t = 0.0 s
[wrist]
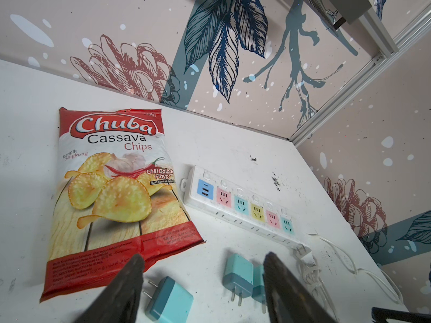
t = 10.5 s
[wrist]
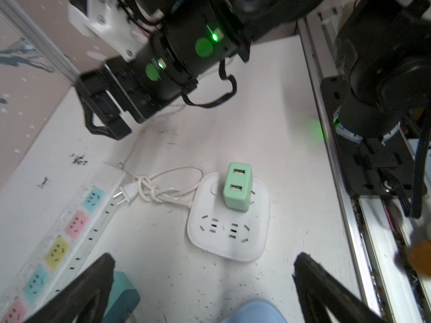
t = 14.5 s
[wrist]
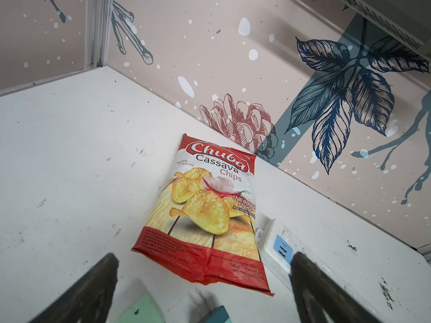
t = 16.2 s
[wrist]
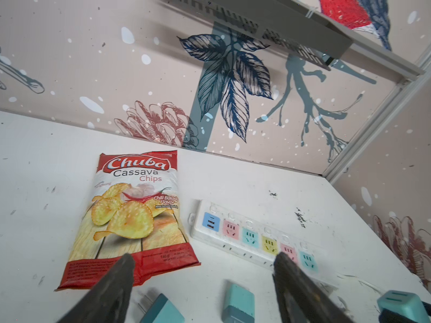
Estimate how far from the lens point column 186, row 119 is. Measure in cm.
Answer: 57.8
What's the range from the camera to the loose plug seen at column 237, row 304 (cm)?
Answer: 27.4
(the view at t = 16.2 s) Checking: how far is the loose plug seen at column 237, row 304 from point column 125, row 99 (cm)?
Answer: 52.0
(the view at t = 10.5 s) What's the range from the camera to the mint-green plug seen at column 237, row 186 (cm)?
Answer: 19.6
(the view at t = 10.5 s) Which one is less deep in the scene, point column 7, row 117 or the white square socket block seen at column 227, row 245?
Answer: white square socket block seen at column 227, row 245
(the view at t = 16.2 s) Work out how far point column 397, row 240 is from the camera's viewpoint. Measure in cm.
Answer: 61.0
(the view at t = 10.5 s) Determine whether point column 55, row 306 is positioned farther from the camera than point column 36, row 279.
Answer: No
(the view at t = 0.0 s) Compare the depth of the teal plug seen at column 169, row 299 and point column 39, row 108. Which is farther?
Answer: point column 39, row 108
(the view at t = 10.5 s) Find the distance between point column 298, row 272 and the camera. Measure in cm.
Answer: 9.4
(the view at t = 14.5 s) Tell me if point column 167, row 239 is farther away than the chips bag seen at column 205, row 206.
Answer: No
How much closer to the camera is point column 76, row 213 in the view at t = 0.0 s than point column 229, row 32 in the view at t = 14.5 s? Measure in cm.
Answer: 23.5
